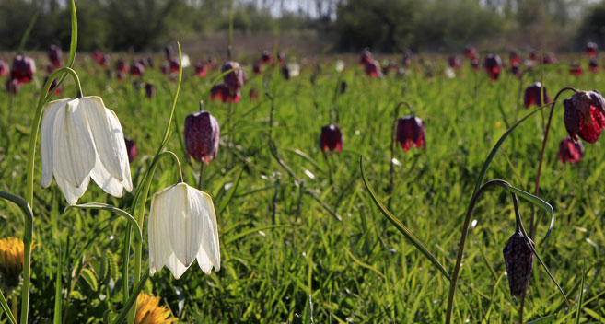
- longest extent of the white petal at (72,145): 3.5 cm.
- the white petal at (72,145) breadth: 1.5 cm.
- real length of the dark maroon flower head at (518,263): 2.8 cm.
- the dark maroon flower head at (518,263) z distance from camera: 38.2 cm.
